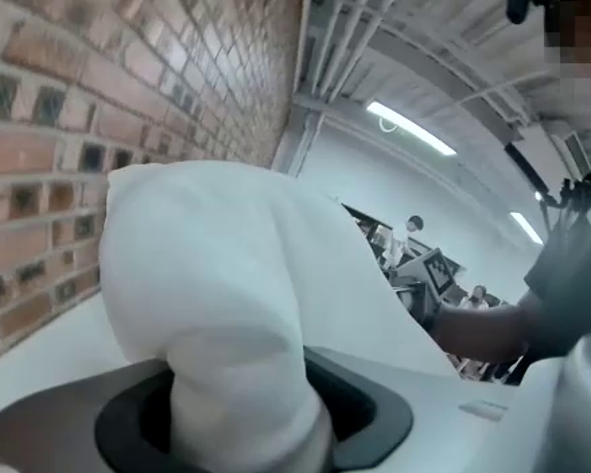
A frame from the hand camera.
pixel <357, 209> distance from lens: 365 cm
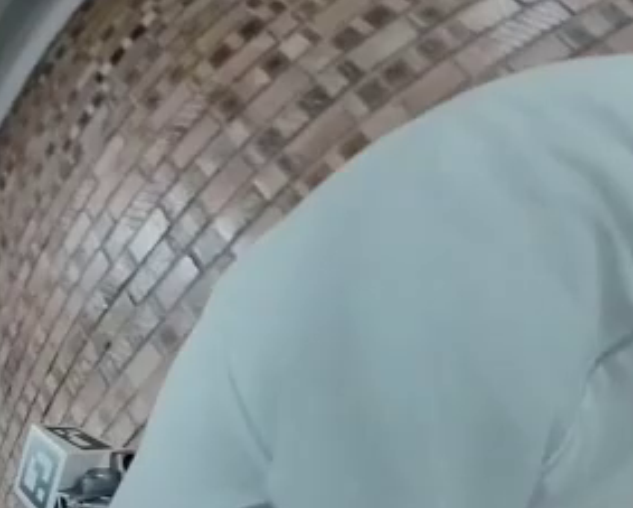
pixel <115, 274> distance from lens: 70 cm
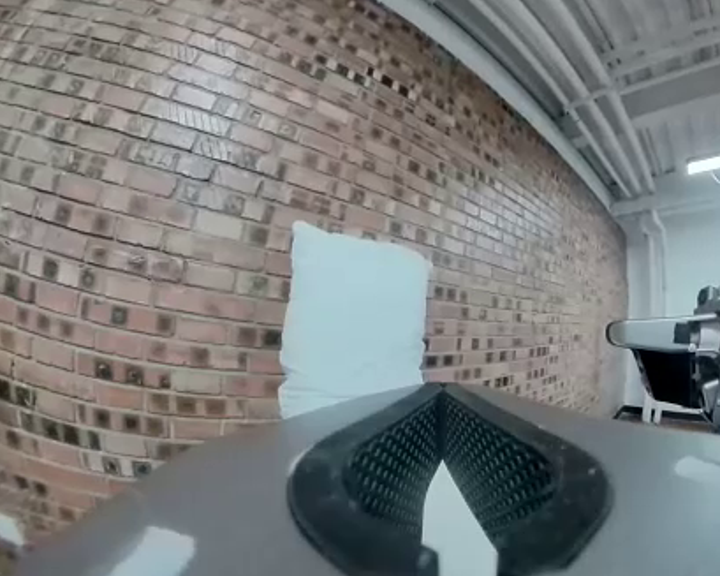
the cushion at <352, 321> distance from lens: 54 cm
